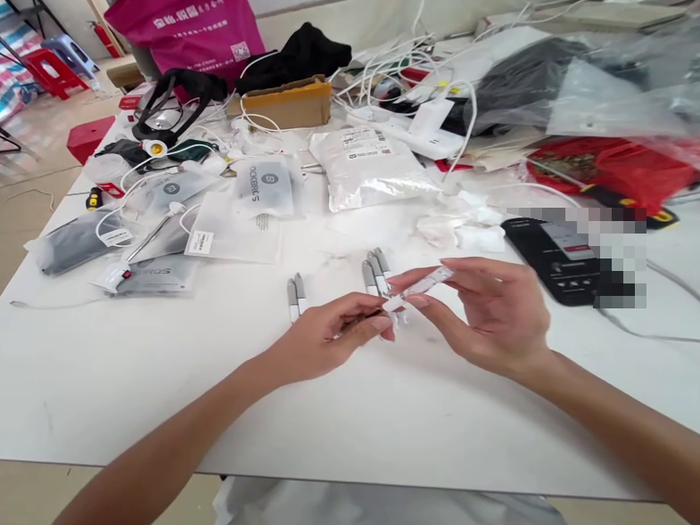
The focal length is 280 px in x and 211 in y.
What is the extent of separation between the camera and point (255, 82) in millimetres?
563

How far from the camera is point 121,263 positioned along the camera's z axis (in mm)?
355

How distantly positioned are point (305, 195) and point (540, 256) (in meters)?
0.354

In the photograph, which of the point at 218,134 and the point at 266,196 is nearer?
the point at 266,196

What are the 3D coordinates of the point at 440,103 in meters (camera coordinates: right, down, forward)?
(0.139, -0.346, 0.507)

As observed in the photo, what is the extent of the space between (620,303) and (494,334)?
27.4 centimetres

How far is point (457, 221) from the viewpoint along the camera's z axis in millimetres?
444

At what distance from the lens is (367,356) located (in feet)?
1.079

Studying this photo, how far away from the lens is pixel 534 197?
0.511 metres

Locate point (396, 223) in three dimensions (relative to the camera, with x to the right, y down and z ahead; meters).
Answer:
(0.066, -0.082, 0.478)

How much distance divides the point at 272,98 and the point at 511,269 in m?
0.593

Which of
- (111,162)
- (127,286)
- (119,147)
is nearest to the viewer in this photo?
(127,286)

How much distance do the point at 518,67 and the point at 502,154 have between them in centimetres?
18.6

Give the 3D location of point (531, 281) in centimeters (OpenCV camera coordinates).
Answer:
(11.7, 1.6, 23.2)

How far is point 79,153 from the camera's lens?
1048 millimetres

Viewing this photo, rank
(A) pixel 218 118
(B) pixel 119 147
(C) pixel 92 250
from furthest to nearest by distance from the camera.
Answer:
(A) pixel 218 118 > (B) pixel 119 147 > (C) pixel 92 250

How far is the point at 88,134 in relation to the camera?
1078 mm

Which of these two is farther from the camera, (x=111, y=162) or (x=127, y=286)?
(x=111, y=162)

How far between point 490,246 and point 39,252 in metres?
0.741

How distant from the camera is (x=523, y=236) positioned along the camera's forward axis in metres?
0.463

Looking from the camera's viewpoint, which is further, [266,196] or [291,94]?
[291,94]

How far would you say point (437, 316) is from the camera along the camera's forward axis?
0.844 feet

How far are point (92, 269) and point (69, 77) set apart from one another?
4.029 metres
